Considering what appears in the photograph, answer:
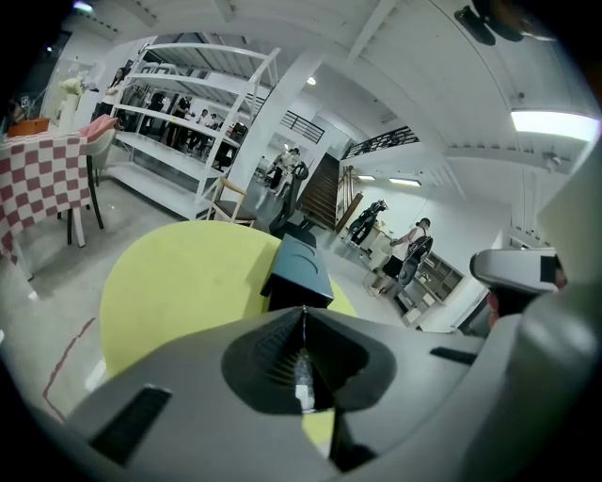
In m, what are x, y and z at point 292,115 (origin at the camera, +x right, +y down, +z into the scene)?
(-0.368, -5.333, 4.873)

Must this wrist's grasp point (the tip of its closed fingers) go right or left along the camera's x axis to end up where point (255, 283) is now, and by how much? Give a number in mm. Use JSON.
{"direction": "left", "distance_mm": 111}

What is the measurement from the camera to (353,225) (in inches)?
137.63

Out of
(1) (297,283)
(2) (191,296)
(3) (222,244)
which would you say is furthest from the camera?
(3) (222,244)

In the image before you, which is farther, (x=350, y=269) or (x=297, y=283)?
(x=350, y=269)

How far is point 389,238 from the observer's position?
3041 millimetres

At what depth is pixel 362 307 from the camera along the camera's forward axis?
68.49 inches

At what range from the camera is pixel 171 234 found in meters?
0.269

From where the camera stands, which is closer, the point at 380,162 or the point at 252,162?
the point at 252,162

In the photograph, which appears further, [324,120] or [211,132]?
[324,120]

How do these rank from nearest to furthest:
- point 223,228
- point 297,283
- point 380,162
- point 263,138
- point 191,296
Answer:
point 191,296 → point 297,283 → point 223,228 → point 263,138 → point 380,162

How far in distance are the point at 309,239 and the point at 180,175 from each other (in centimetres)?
216.0

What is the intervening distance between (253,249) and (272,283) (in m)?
0.179

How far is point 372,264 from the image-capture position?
8.159ft

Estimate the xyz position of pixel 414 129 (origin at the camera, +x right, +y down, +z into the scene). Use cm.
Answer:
(159.2, -155.5, 135.0)

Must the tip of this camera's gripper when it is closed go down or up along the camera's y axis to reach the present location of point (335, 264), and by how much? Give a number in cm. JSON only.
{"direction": "down", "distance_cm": 32.3}

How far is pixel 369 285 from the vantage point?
2.391 m

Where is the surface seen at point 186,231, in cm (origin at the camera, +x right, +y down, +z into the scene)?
(-29.8, -2.4, 31.2)

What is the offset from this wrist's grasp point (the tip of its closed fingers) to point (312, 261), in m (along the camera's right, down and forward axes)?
(0.027, 0.007, 0.291)

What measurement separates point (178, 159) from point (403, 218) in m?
4.325

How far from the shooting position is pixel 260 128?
1.250m

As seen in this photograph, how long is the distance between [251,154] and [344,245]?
2390 millimetres

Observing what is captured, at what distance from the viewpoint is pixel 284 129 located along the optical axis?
492.2 centimetres

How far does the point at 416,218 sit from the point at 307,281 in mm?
3650

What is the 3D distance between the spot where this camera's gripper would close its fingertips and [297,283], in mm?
170

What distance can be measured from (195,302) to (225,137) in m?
1.384

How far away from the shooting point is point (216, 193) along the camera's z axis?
1161 millimetres
